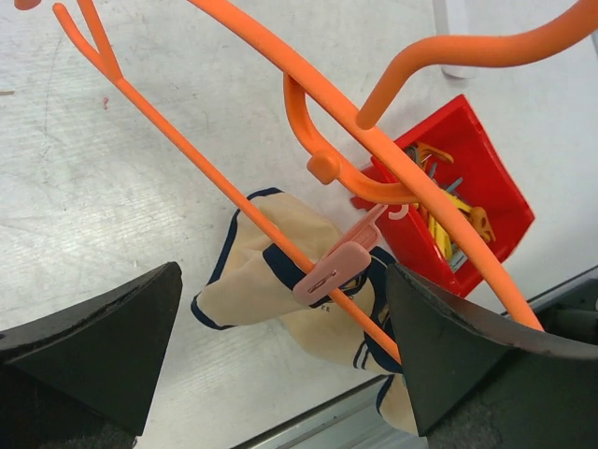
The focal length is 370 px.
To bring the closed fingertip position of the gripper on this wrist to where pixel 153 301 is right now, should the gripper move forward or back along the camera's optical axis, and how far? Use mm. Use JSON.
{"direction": "back", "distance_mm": 28}

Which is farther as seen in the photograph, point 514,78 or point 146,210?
point 514,78

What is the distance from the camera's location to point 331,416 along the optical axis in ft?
1.17

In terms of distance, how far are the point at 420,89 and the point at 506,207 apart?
164 millimetres

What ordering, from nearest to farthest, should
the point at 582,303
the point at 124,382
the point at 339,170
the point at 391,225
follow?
the point at 124,382 → the point at 339,170 → the point at 391,225 → the point at 582,303

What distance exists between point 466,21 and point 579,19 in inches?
17.07

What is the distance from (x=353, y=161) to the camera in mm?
384

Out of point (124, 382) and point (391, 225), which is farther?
point (391, 225)

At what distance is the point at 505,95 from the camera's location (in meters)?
0.46

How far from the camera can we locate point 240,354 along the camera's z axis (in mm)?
333

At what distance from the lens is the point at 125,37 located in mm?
324

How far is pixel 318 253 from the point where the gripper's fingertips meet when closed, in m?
0.14

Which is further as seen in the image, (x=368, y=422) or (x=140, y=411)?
(x=368, y=422)

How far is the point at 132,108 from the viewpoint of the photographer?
1.055 ft

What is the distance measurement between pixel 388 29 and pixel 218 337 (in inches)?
14.73

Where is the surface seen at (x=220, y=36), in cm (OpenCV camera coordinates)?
(-7.3, -18.4, 35.1)

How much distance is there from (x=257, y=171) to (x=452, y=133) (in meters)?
0.19

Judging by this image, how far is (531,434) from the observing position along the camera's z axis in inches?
2.44

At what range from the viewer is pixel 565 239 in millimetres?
470

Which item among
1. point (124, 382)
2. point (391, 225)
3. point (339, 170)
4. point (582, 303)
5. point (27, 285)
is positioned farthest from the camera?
point (582, 303)

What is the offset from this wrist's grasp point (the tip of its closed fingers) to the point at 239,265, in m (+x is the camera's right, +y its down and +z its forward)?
(-0.040, 0.012, 0.141)

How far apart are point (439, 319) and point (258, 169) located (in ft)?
0.92

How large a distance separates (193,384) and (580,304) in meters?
0.46

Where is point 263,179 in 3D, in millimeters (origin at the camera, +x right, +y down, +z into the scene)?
(-32, -48, 353)

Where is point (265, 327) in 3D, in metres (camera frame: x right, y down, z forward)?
(-0.029, 0.092, 0.342)

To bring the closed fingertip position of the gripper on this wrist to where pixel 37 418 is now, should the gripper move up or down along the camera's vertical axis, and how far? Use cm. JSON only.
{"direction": "down", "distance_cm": 1.9}

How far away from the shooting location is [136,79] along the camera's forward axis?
325 millimetres
